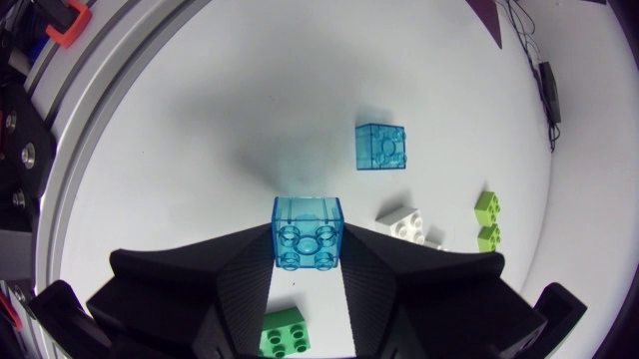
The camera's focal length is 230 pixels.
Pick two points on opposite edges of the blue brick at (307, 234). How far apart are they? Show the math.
Physical size: about 3.3 cm
Endpoints: (307, 268), (308, 198)
Size in the image = sqrt((308 - 307)^2 + (268 - 198)^2) = 70 px
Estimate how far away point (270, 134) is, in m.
0.14
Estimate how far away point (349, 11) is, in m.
0.16
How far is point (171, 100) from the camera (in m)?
0.12
